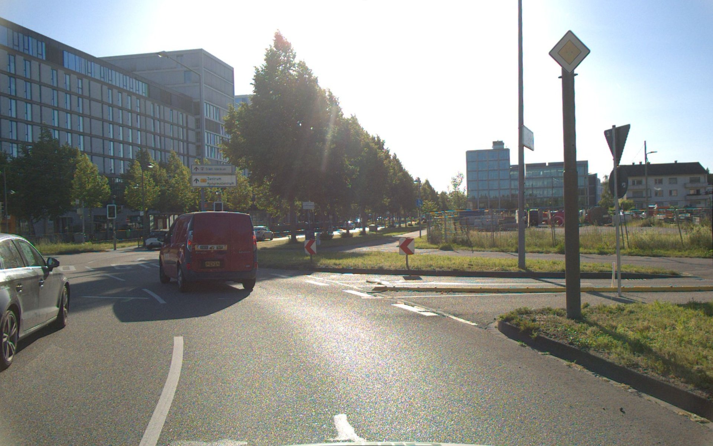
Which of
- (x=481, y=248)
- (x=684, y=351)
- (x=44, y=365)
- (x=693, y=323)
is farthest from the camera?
(x=481, y=248)

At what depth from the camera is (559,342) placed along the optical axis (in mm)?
7105

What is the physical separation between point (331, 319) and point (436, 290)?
4355mm

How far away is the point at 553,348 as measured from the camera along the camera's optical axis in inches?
286

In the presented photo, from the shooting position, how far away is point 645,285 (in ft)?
45.7

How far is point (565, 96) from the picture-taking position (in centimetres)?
832

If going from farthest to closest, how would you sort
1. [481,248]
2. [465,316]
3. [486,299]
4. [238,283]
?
[481,248], [238,283], [486,299], [465,316]

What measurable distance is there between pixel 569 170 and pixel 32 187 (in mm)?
72606

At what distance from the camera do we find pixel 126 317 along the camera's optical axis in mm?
9989

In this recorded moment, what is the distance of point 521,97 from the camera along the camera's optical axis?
17806mm

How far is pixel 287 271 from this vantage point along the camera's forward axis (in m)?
20.3

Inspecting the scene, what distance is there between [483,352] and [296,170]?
35.3m

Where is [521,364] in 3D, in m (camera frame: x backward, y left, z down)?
(-6.60, -1.76, 1.52)

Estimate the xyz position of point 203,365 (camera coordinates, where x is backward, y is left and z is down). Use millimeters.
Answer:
(-6635, 1759, 1538)

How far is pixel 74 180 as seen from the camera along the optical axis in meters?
70.5

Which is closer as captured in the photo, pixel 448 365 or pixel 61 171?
pixel 448 365

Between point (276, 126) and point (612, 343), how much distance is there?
37.8m

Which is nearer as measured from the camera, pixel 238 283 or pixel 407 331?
pixel 407 331

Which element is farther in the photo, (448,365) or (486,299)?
(486,299)

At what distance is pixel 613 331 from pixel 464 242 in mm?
24659

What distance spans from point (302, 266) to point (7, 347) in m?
14.4

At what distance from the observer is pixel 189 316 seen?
1006cm

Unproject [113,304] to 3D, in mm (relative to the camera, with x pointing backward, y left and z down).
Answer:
(-11696, 4856, 1580)
